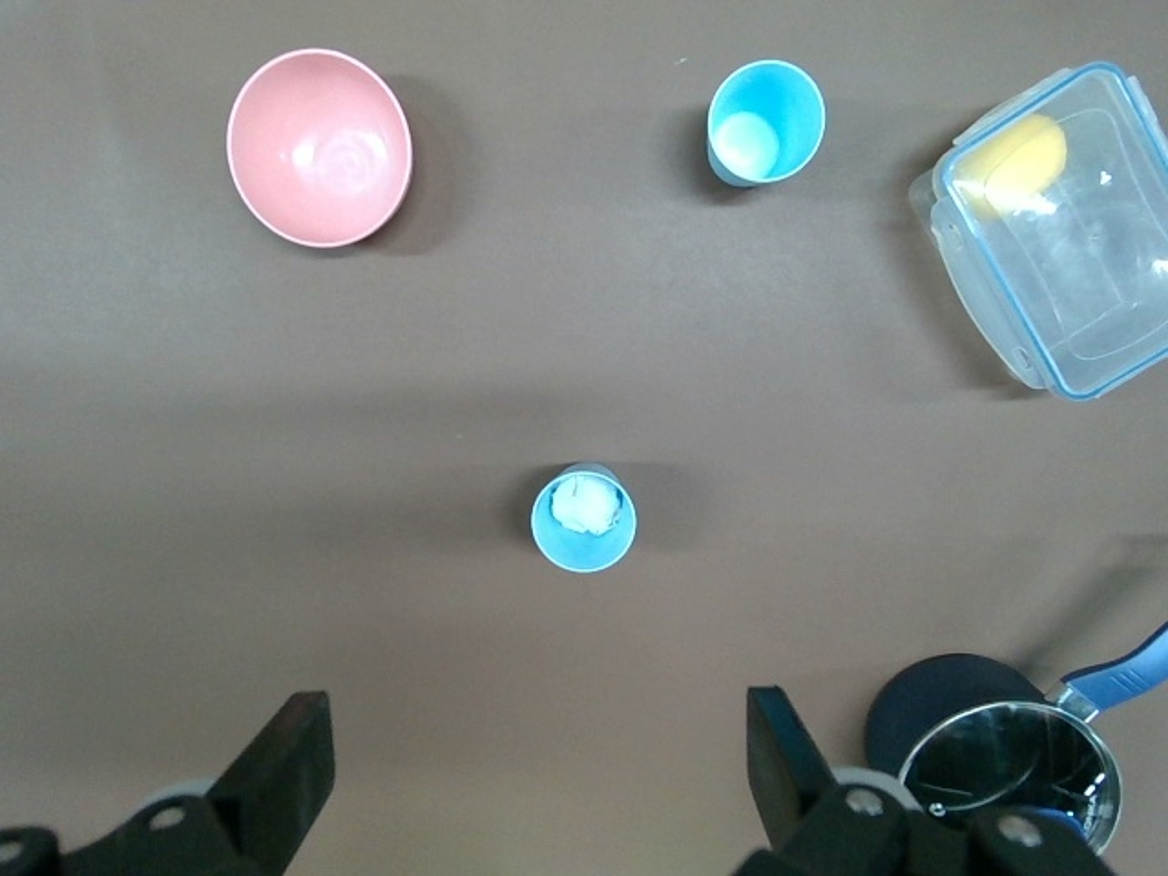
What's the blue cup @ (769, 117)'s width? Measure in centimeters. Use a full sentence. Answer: The real-world width of the blue cup @ (769, 117) is close to 8.2 cm.
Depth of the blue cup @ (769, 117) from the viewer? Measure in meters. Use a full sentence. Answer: The camera sees the blue cup @ (769, 117) at a depth of 0.517 m.
